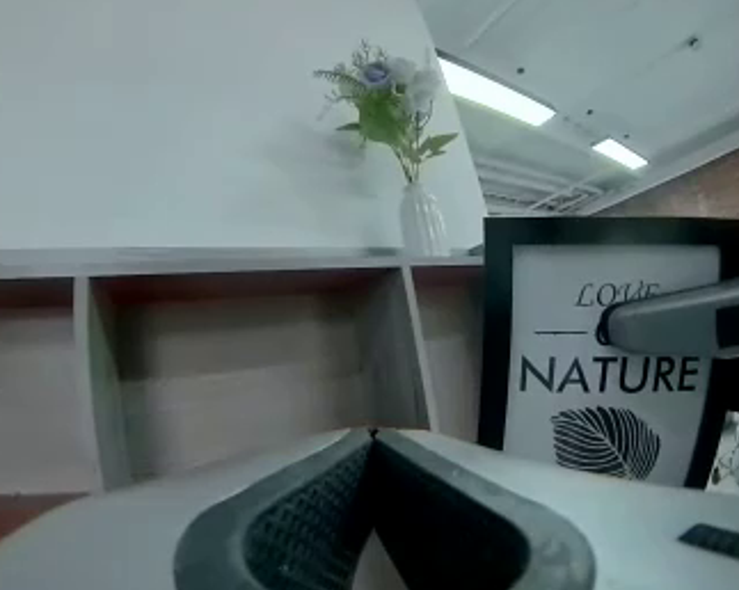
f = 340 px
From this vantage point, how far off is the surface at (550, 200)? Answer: ~4.89 m
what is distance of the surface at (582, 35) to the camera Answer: ~1.90 m
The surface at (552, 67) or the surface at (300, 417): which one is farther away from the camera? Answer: the surface at (552, 67)
